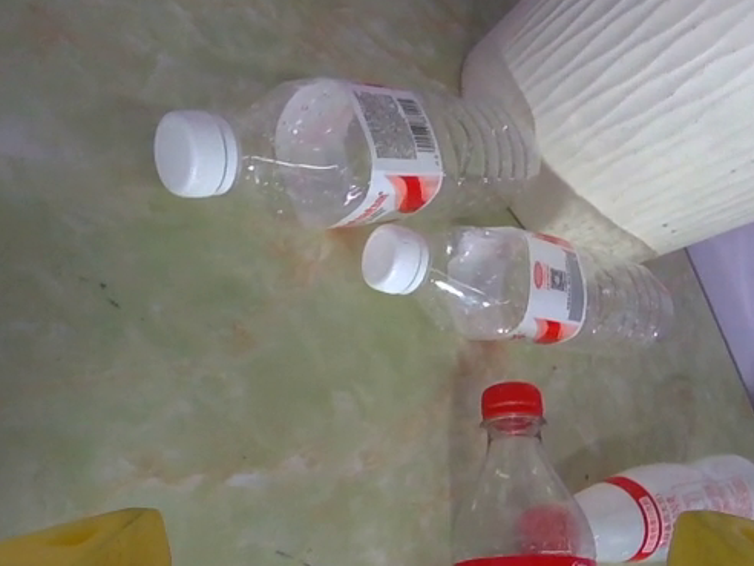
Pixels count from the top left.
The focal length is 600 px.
Tell me how to nudge the arm so it's aiming right at the Coca-Cola bottle located at (526, 562).
Options: left: 4.3 cm, then down: 12.9 cm | right: 4.3 cm, then down: 12.9 cm | left: 4.3 cm, then up: 12.9 cm | right: 4.3 cm, then up: 12.9 cm
right: 4.3 cm, then down: 12.9 cm
Along the gripper's forward direction, how far do the fingertips have left to the Coca-Cola bottle located at (526, 562)?
Options: 18.1 cm | 9.2 cm
9.2 cm
